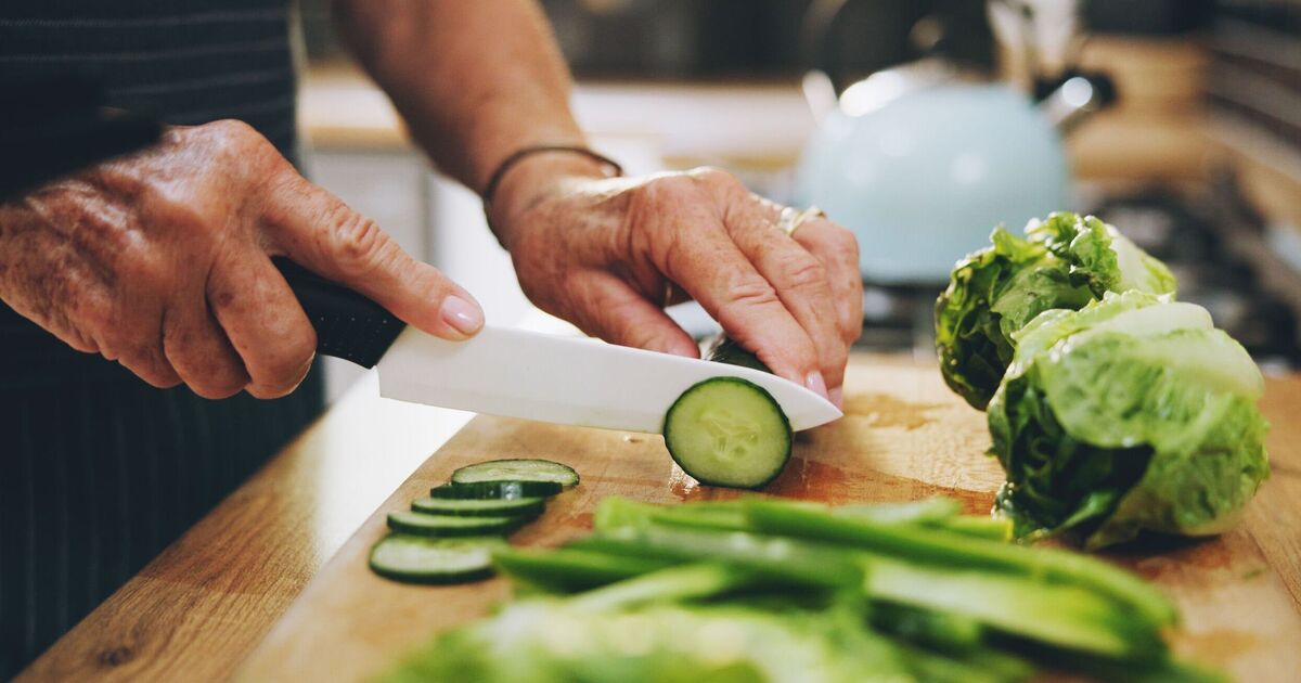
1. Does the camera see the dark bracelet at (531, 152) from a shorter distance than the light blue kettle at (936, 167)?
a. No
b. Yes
b.
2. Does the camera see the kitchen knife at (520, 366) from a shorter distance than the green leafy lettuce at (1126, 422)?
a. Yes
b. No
b.
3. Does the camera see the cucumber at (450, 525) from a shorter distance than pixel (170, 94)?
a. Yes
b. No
a.
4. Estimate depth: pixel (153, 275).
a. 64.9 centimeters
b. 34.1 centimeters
a.
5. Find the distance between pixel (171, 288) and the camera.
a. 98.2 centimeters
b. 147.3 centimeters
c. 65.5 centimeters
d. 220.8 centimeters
c.
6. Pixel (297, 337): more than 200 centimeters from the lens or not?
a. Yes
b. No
b.
